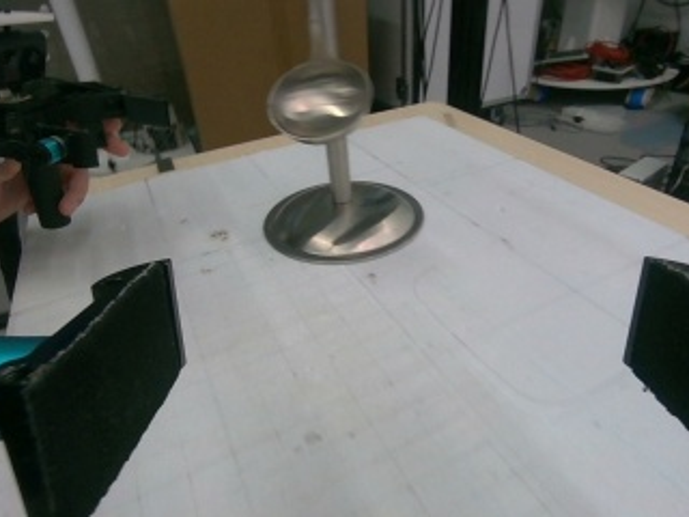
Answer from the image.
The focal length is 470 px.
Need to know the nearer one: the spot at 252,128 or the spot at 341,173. spot at 341,173
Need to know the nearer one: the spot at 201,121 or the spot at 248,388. spot at 248,388
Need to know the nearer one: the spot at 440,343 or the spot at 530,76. spot at 440,343
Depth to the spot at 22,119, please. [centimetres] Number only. 33.0
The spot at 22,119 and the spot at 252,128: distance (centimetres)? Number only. 168.9
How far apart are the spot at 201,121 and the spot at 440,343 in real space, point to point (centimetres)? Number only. 179.4
